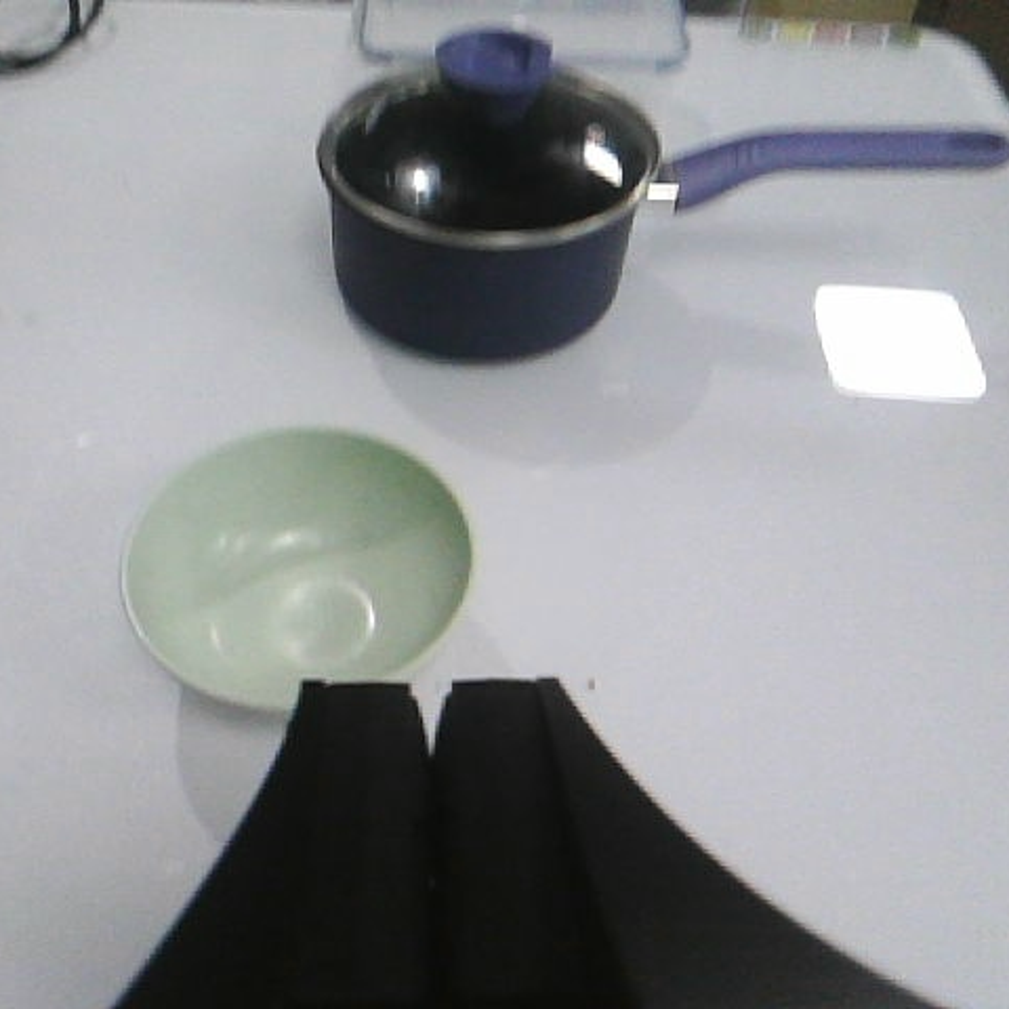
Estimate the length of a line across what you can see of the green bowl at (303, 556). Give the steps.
Actual size ≈ 13.6 cm
Opposite edges: (127, 608), (465, 523)
Apparent size = √((465 - 127)² + (608 - 523)²) = 349 px
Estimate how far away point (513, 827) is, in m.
0.091
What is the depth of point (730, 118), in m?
0.711
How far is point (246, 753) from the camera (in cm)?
40.5
